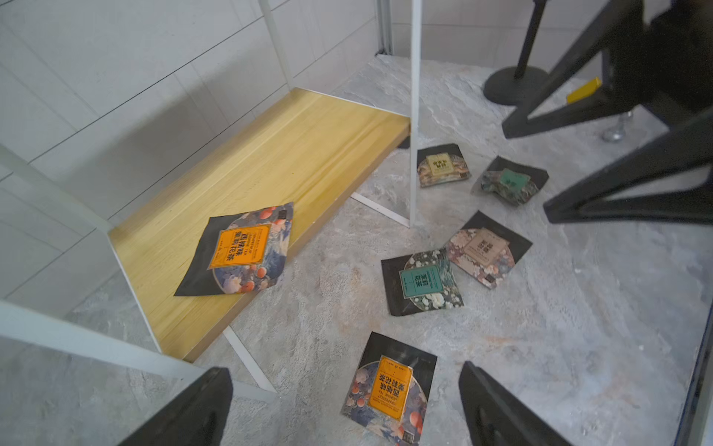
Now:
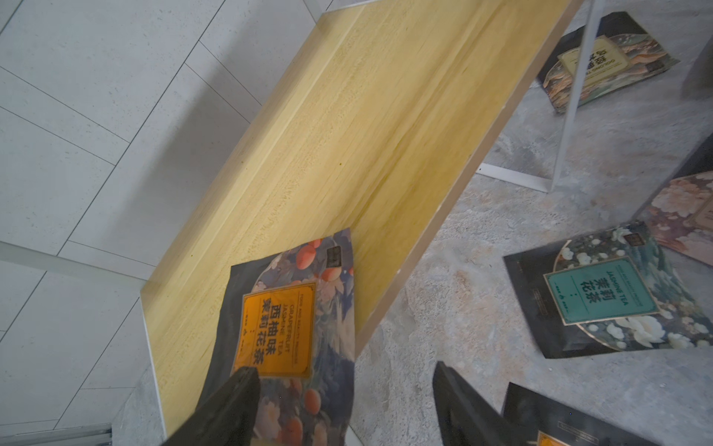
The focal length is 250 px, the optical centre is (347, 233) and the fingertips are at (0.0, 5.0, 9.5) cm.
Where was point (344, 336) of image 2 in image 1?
[282, 246]
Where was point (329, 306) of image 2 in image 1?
[276, 235]
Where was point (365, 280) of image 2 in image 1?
[297, 225]
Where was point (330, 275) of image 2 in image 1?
[279, 222]
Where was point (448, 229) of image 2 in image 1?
[353, 241]
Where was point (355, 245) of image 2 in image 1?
[295, 210]
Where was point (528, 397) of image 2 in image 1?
[380, 337]
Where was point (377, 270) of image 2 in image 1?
[303, 222]
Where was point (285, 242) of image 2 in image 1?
[252, 207]
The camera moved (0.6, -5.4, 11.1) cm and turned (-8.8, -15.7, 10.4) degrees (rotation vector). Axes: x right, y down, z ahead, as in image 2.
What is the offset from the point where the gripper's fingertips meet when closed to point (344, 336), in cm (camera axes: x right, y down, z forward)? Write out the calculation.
Same point in image 1: (282, 246)
Lens distortion: small
Without the rotation = (282, 246) rotated by (8.8, 15.7, -10.4) degrees = (351, 213)
Parallax in y = 213 − 336 = -123 px
Pixels from centre = 213 − 233 = -20 px
Depth = (focal length × move down − pixels from centre × move ahead) ÷ parallax = (250 × (-5.4) − (-20) × 11.1) ÷ (-123) = (-1350 − (-222)) ÷ (-123) = -1128 ÷ (-123) = 9.2 cm
Right of the camera ≈ -0.1 cm
Down from the camera ≈ 3.5 cm
Offset = (right, down, depth) − fingertips = (-0.1, 3.5, 9.2) − (0.0, 5.0, 9.5) = (-0.1, -1.5, -0.3) cm
Between the fingers? maybe
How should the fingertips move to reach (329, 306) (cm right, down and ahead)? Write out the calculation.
Same point in image 1: (276, 235)
Lens distortion: small
Without the rotation = (276, 235) rotated by (8.8, 15.7, -10.4) degrees = (344, 203)
Parallax in y = 203 − 306 = -103 px
Pixels from centre = 203 − 233 = -30 px
Depth = (focal length × move down − pixels from centre × move ahead) ÷ parallax = (250 × (-5.4) − (-30) × 11.1) ÷ (-103) = (-1350 − (-333)) ÷ (-103) = -1017 ÷ (-103) = 9.9 cm
Right of the camera ≈ -0.7 cm
Down from the camera ≈ 2.7 cm
Offset = (right, down, depth) − fingertips = (-0.7, 2.7, 9.9) − (0.0, 5.0, 9.5) = (-0.7, -2.3, 0.4) cm
Between the fingers? no
